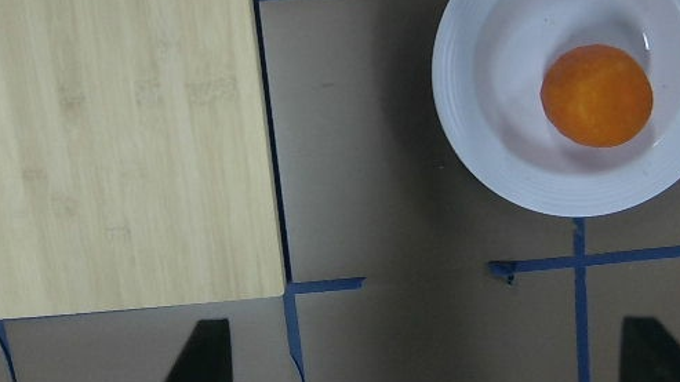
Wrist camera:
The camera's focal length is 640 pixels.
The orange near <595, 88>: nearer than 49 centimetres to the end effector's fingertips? Yes
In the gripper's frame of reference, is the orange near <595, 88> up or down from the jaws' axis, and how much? Up by 3.8 centimetres
